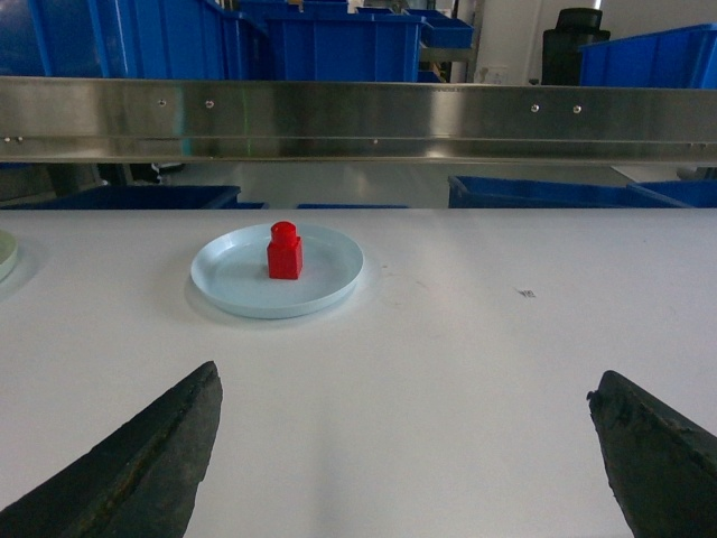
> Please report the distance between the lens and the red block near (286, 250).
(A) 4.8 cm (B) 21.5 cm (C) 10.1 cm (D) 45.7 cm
(D) 45.7 cm
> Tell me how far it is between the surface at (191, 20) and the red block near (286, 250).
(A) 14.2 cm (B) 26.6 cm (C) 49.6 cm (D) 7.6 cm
(C) 49.6 cm
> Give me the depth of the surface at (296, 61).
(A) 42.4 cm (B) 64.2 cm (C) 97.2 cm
(C) 97.2 cm
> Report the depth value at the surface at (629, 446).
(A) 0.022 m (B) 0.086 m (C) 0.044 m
(B) 0.086 m
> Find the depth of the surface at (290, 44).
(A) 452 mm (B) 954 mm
(B) 954 mm
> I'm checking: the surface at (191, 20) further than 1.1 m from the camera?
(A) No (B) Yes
(A) No
